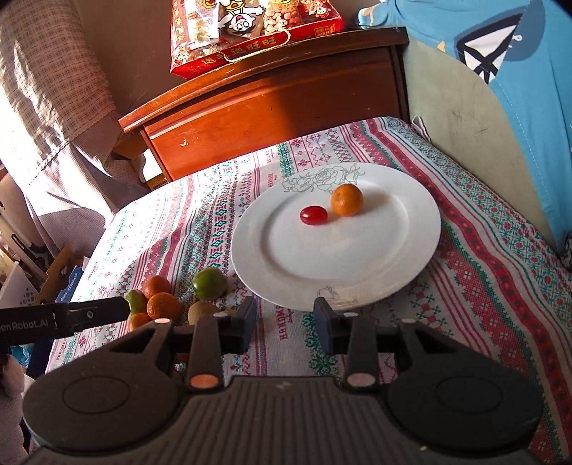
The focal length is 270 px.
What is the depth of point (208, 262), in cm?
28.0
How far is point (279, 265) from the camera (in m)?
0.24
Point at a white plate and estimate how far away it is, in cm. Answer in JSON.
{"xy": [356, 260], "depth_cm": 21.5}
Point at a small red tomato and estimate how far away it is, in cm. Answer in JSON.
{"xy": [314, 215], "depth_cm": 25.8}
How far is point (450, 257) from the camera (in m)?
0.19
